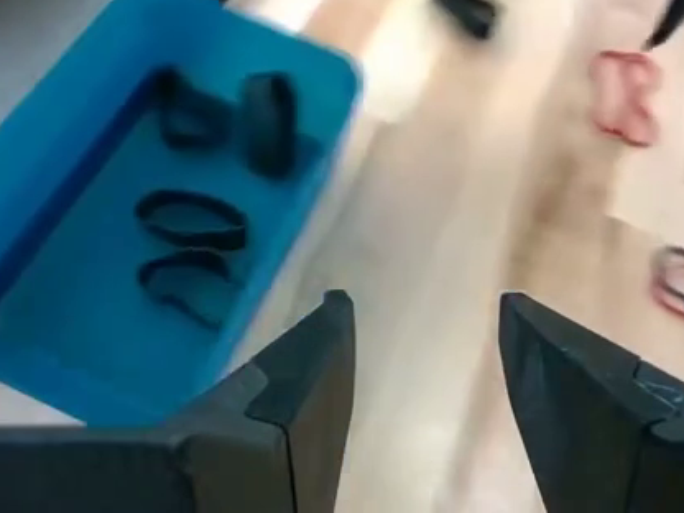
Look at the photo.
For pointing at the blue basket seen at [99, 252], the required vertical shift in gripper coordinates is down.
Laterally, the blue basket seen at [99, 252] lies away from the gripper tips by 6 inches to the left.
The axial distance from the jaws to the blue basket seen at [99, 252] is 6 inches.
